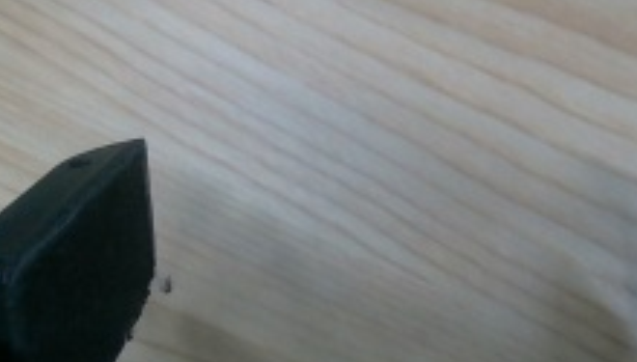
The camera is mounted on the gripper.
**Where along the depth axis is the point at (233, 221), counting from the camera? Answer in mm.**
roughly 121 mm

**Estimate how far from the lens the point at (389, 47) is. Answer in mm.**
roughly 137 mm

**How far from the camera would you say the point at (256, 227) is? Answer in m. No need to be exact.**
roughly 0.12 m

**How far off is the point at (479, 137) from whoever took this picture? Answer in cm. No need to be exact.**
roughly 13 cm

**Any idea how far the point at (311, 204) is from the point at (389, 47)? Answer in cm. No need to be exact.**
roughly 4 cm

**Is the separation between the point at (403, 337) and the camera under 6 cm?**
no

